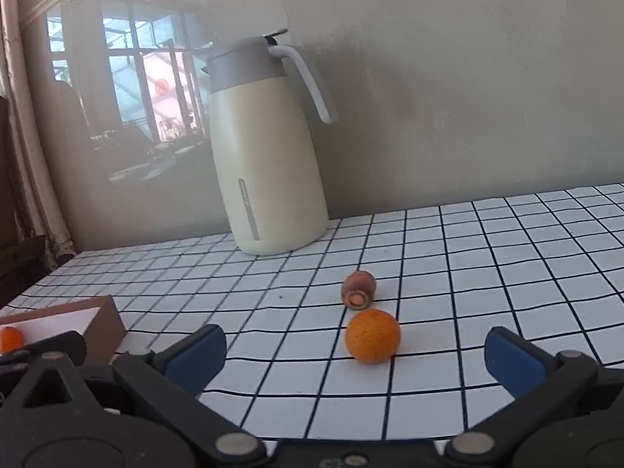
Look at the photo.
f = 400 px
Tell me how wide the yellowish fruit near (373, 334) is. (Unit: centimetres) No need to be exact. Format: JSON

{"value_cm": 4}

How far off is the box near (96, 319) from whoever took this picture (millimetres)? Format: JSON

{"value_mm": 314}

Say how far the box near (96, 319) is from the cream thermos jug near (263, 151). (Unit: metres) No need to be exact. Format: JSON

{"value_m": 0.27}

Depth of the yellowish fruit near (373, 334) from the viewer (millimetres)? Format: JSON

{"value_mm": 264}

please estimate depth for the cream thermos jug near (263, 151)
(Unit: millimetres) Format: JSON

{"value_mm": 462}

